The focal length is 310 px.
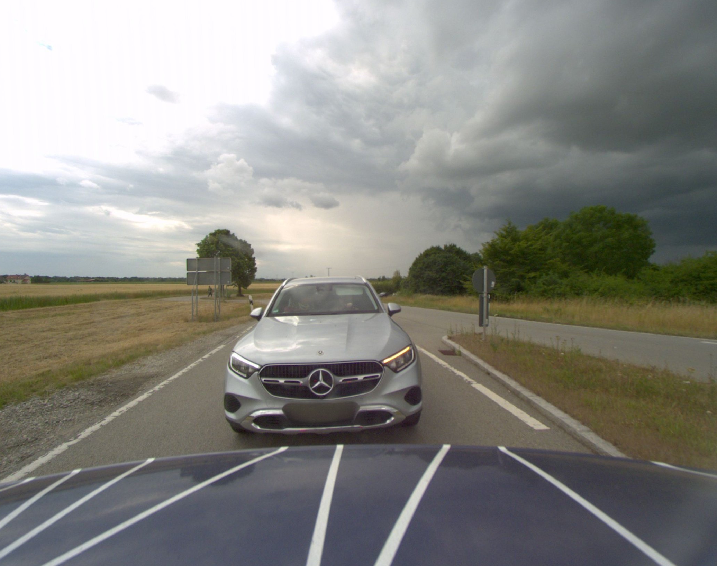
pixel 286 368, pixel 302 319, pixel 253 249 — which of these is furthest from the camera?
pixel 253 249

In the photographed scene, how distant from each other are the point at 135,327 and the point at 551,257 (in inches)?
1069

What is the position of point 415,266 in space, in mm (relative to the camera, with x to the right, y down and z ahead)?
(9189, -2682, 53080)

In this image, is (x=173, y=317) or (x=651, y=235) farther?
(x=651, y=235)

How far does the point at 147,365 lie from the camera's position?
6409mm

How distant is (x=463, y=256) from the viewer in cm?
5069

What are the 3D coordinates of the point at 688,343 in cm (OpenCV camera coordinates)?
(898, 166, 917)

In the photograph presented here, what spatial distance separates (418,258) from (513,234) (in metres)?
29.3

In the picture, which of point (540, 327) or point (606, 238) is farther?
point (606, 238)

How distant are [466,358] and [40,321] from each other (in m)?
18.9

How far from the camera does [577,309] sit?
52.7 feet

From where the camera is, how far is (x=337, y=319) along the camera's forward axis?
190 inches

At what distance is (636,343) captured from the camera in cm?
903

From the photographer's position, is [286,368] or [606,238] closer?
[286,368]

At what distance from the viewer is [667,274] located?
20.5 metres

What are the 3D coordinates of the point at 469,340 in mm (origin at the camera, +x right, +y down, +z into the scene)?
(2728, 1450, 8031)

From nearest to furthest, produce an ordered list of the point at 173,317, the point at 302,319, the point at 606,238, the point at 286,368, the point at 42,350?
the point at 286,368
the point at 302,319
the point at 42,350
the point at 173,317
the point at 606,238

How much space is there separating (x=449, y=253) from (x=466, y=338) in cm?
3573

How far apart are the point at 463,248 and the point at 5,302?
51056 millimetres

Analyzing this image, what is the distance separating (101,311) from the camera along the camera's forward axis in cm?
1854

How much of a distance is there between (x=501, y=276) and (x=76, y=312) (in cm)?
2949

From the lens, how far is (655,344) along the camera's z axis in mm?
8816

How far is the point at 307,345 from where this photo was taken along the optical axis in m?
3.07
